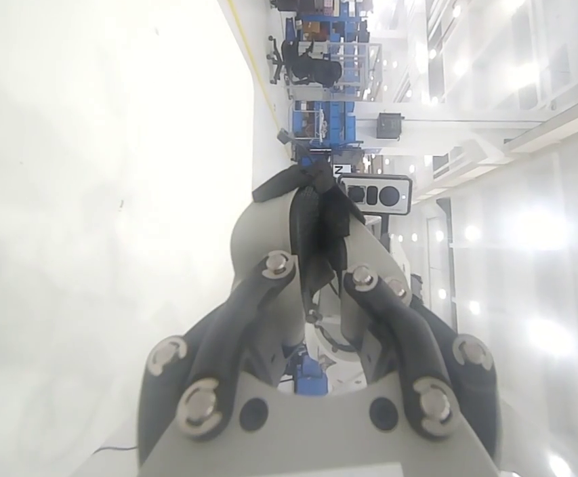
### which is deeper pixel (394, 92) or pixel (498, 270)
pixel (394, 92)

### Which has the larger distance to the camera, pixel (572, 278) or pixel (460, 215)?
pixel (460, 215)

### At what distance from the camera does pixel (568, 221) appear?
12.9 ft

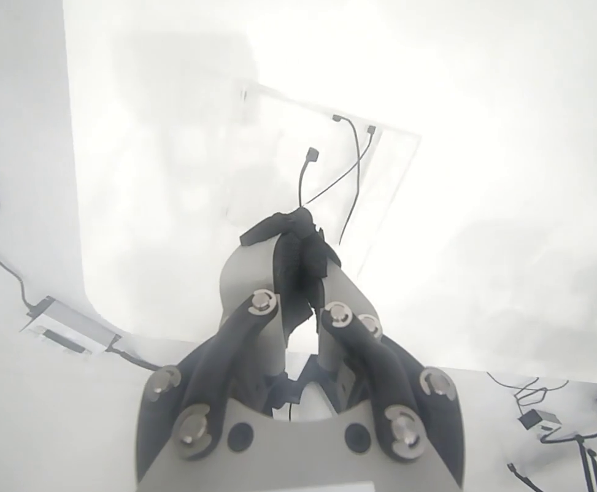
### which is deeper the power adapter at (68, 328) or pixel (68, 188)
the power adapter at (68, 328)

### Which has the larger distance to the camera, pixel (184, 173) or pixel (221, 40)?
pixel (184, 173)

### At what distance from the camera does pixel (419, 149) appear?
0.6 ft

